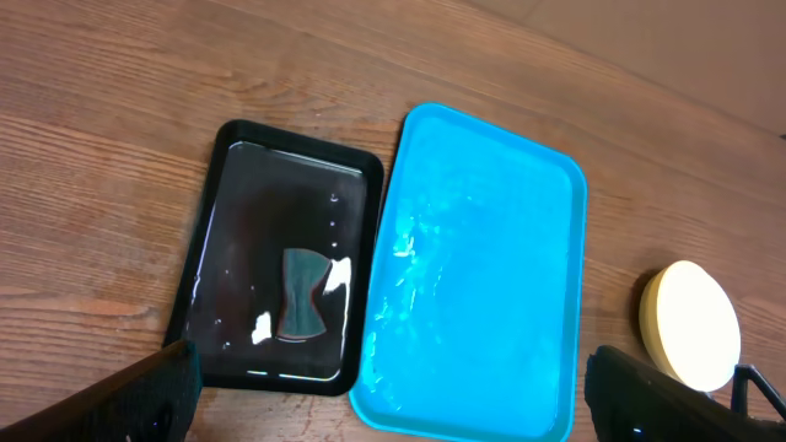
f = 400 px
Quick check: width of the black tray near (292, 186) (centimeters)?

19.4cm

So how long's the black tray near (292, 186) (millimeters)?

282mm

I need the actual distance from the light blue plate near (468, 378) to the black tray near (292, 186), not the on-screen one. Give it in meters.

0.315m

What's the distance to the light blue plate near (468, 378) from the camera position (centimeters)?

48.7cm

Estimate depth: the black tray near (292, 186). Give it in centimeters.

46.6cm

